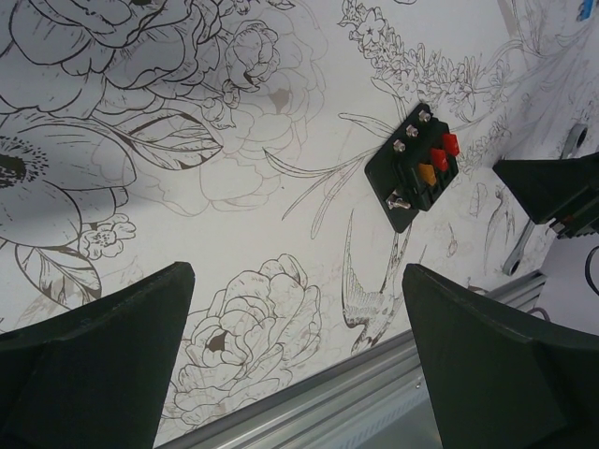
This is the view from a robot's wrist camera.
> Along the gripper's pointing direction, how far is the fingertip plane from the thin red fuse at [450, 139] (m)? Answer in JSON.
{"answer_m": 0.135}
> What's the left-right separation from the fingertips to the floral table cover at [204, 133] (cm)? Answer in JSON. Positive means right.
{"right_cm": -4.0}
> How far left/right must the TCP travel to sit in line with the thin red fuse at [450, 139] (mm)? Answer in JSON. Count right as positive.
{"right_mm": 115}
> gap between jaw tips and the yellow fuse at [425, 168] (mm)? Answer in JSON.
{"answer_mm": 155}
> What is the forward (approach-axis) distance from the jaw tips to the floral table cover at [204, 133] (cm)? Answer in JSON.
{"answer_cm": 6.5}
